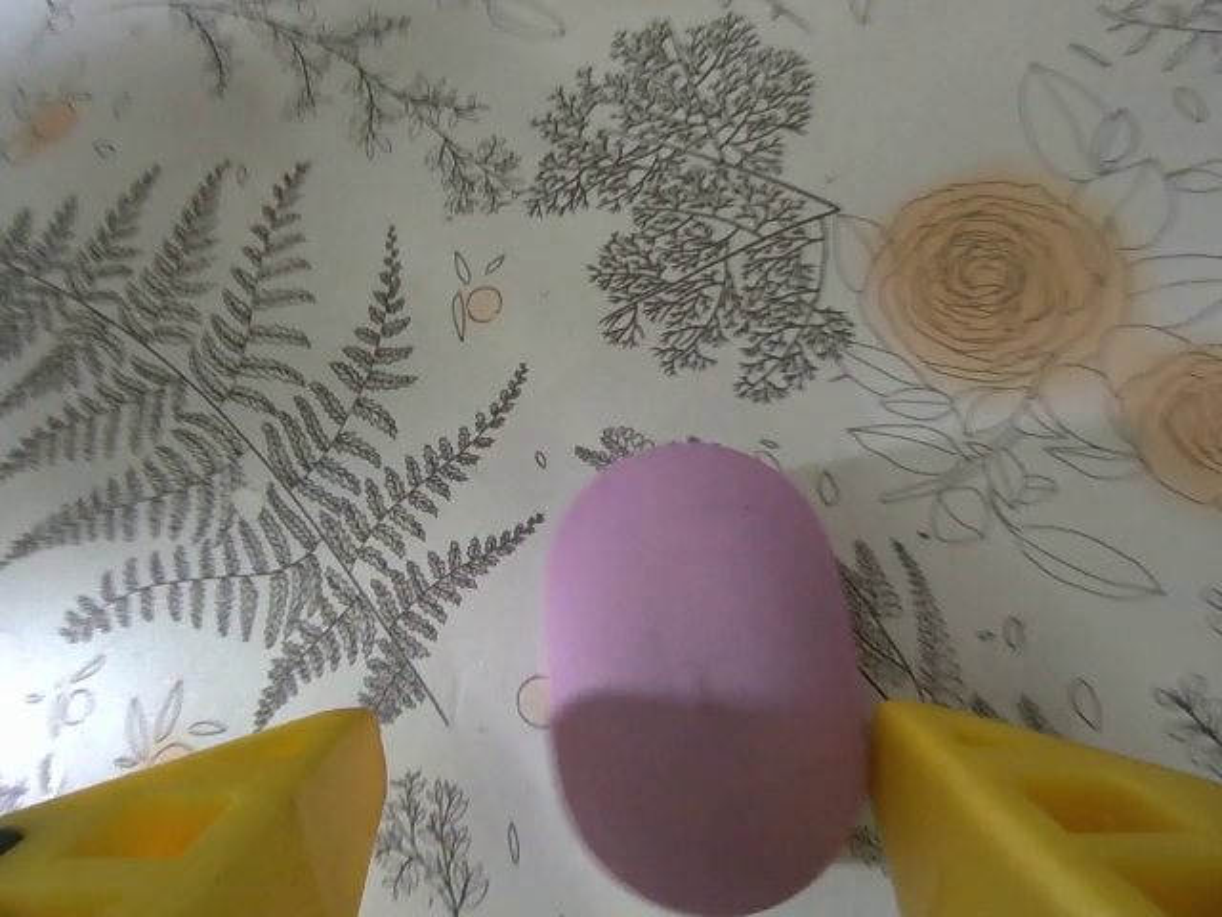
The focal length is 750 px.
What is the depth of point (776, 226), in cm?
13.7
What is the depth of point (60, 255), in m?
0.165
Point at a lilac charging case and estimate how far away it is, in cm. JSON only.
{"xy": [707, 715], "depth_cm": 8.8}
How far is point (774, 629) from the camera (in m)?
0.090
